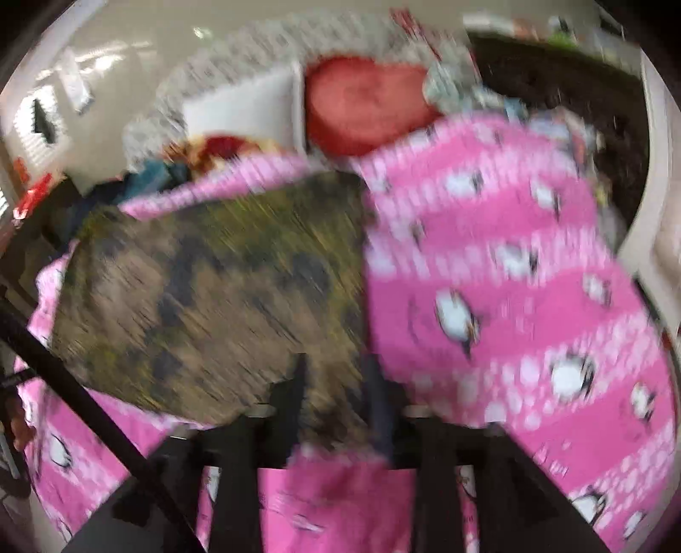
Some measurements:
What is the distance between the camera and pixel (526, 393)? A rough figure will do.
=> 6in
how far away is pixel (128, 415) from the camera in this shot
A rough figure will do.
=> 7in
I'd like to know which is nearer the camera: pixel (550, 368) or pixel (120, 349).
=> Pixel (550, 368)
Depth to pixel (441, 85), please. A rough figure will do.
=> 18in
Let me know the depth of pixel (373, 511). A rough figure will do.
=> 5in
